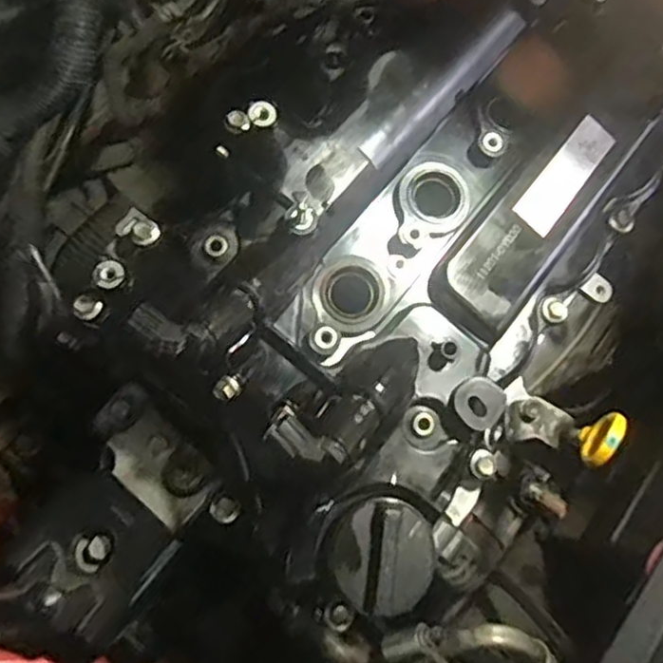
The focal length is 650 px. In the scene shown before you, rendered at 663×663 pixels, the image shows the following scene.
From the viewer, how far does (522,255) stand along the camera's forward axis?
37.8 centimetres

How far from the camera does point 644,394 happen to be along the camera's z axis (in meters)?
0.61

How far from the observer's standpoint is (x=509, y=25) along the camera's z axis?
40.7cm

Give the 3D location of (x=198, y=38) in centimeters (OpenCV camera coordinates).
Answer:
(-13.0, -29.5, 62.9)

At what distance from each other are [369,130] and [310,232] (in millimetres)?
75

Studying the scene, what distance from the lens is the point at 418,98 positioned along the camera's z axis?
38.8cm

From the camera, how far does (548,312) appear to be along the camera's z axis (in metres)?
0.40

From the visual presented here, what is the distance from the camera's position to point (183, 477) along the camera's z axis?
443 millimetres

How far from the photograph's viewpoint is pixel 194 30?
0.62 metres

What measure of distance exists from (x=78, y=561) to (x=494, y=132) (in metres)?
0.36

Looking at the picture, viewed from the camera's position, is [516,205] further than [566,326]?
No

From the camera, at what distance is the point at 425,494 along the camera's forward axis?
0.35 metres

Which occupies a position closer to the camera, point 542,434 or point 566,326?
point 542,434

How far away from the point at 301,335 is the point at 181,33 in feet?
1.33

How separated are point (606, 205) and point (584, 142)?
4.7 centimetres

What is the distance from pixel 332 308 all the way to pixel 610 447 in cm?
16.4

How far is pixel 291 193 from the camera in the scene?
1.201 feet

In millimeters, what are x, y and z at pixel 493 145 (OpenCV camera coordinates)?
(103, -118, 392)

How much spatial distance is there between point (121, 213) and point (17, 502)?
0.51m

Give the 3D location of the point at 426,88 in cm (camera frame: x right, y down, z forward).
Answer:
(6.1, -15.4, 39.0)
